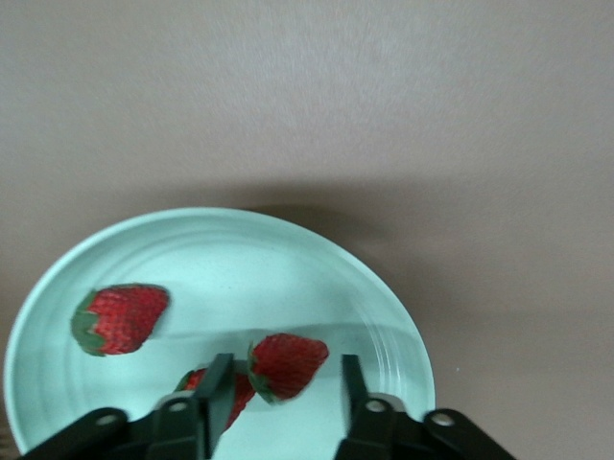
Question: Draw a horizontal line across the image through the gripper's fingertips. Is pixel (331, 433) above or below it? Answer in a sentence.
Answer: In the image, pixel (331, 433) is below the gripper's fingertips.

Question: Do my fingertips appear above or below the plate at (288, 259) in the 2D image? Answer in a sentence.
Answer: In the 2D image, the fingertips are below the plate at (288, 259).

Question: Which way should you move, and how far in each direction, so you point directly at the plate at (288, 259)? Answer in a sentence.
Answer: It needs 0 millimetres right and 50 millimetres up.

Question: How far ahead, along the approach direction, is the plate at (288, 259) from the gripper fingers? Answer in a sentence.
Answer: It's 14 millimetres.

